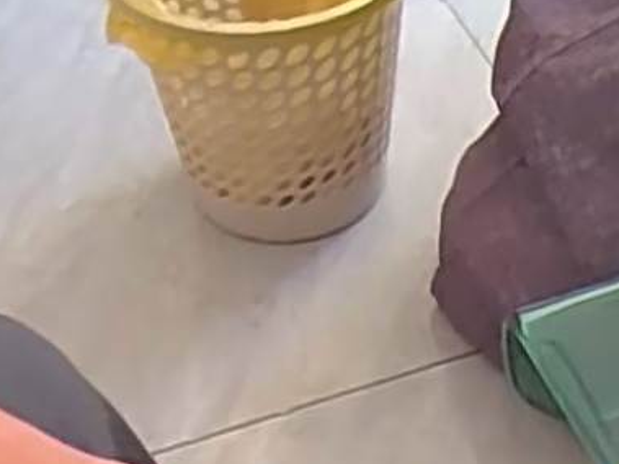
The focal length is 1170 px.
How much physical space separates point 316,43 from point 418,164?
323mm

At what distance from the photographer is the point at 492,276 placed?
0.849m

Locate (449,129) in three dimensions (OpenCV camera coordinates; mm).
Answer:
(142, -103, 1172)

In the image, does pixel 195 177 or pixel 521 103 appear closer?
pixel 521 103

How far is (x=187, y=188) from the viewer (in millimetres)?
1067

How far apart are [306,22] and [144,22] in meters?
0.124

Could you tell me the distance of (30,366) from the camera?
1.397 ft

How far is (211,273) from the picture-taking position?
1031mm

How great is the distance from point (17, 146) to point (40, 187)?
0.205 feet

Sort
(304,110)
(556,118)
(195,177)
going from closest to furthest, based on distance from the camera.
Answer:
(556,118) < (304,110) < (195,177)

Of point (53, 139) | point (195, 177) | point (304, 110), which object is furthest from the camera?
point (53, 139)

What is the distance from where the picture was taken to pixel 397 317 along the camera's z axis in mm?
1002

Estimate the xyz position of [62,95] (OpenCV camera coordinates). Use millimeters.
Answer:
(-270, -150, 1276)

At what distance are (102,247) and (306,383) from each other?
0.241 meters

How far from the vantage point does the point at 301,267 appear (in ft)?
3.451

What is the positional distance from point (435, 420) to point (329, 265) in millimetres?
174

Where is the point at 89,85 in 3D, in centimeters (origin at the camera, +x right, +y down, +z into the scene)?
(-24.3, -16.1, 128.2)

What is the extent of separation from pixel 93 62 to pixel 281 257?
36.6 centimetres

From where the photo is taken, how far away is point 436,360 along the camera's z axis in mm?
980

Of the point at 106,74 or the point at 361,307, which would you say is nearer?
the point at 361,307

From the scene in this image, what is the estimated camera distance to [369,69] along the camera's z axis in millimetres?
950

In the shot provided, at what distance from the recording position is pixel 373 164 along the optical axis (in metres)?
1.067

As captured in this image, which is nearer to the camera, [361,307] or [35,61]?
[361,307]
